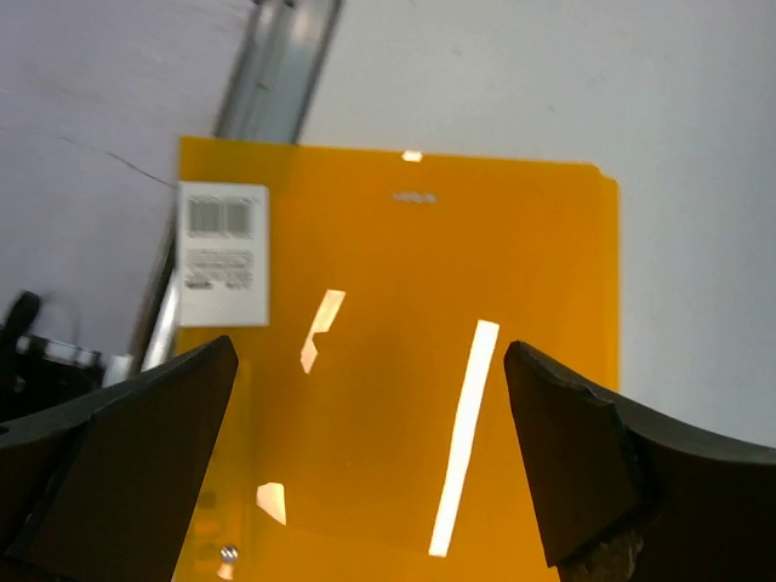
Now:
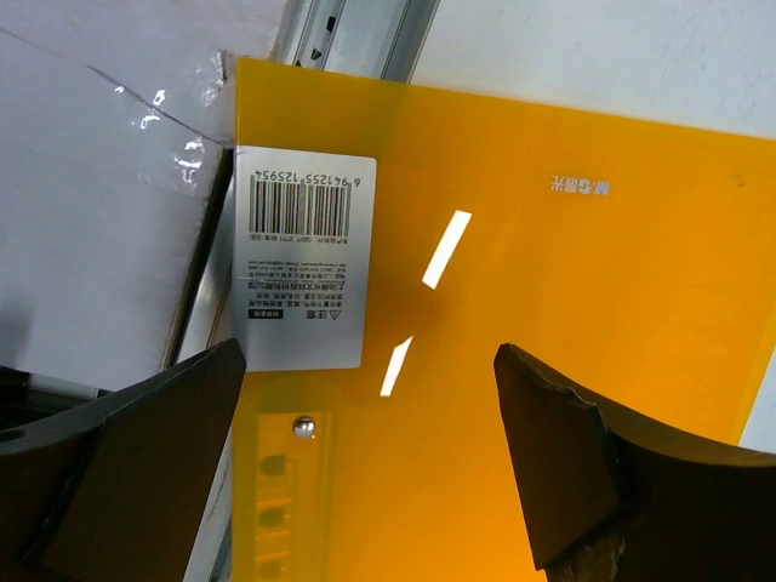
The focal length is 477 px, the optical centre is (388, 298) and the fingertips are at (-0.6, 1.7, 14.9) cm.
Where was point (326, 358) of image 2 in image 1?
[243, 316]
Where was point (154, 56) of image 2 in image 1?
[137, 141]
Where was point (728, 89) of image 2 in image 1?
[520, 136]
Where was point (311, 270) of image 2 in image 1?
[229, 257]
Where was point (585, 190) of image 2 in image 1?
[418, 201]
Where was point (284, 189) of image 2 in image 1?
[208, 206]
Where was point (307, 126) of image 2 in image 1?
[222, 169]
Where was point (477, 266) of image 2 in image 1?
[345, 254]
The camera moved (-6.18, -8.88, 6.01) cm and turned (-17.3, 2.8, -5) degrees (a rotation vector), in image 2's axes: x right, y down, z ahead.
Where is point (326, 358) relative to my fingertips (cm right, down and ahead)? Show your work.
Same point in image 1: (243, 316)
Lens distortion: small
With the camera's turn undone = (243, 316) rotated by (17.3, -2.8, 5) degrees = (216, 153)
Disparity in y = 153 − 358 = -205 px
Pixels from centre = 153 − 298 = -145 px
Depth = (focal length × move down − pixels from centre × move ahead) / disparity = (477 × (-8.88) − (-145) × 6.01) / (-205) = (-4235.76 − (-871.45)) / (-205) = -3364.31 / (-205) = 16.4 cm
Right of the camera = (x − centre x) × depth / focal length = (326 − 388) × 16.4 / 477 = -2.1 cm
Down from the camera = (y − centre y) × depth / focal length = (358 − 298) × 16.4 / 477 = 2.1 cm
Offset = (right, down, depth) − fingertips = (-2.1, 2.1, 16.4) − (-0.6, 1.7, 14.9) = (-1.5, 0.4, 1.5) cm
Between the fingers? maybe
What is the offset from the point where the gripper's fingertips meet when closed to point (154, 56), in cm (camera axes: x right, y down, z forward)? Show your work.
Same point in image 1: (137, 141)
Lens distortion: small
With the camera's turn undone = (137, 141) rotated by (17.3, -2.8, 5) degrees = (83, -80)
Disparity in y = -80 − 56 = -136 px
Pixels from centre = -80 − 298 = -378 px
Depth = (focal length × move down − pixels from centre × move ahead) / disparity = (477 × (-8.88) − (-378) × 6.01) / (-136) = (-4235.76 − (-2271.78)) / (-136) = -1963.98 / (-136) = 14.4 cm
Right of the camera ≈ -7.2 cm
Down from the camera ≈ -7.4 cm
Offset = (right, down, depth) − fingertips = (-7.2, -7.4, 14.4) − (-0.6, 1.7, 14.9) = (-6.6, -9.1, -0.5) cm
Between the fingers? no
